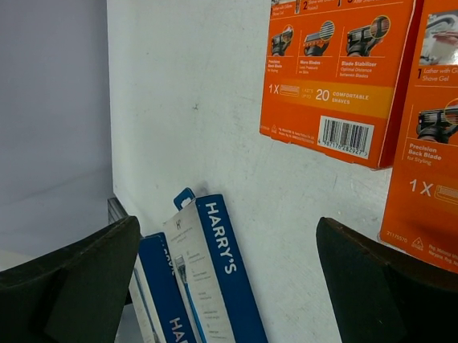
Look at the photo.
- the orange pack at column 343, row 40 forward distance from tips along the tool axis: 8.2 centimeters
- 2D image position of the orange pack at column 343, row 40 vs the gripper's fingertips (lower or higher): Higher
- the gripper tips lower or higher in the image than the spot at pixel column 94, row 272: Higher
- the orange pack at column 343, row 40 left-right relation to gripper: Right
